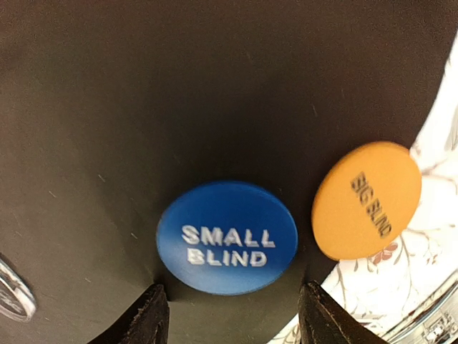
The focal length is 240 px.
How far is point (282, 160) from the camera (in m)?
0.072
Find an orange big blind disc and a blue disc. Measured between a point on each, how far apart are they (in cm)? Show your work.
Orange big blind disc: at (368, 197), depth ≈ 7.6 cm
Blue disc: at (227, 233), depth ≈ 7.6 cm
Difference in the image plane ≈ 5.0 cm
Depth difference = 7.6 - 7.6 = 0.0 cm
Total distance = sqrt(difference in the image plane^2 + depth difference^2) = sqrt(5.0^2 + 0.0^2) = 5.0 cm
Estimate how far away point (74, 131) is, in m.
0.065
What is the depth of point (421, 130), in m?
0.070
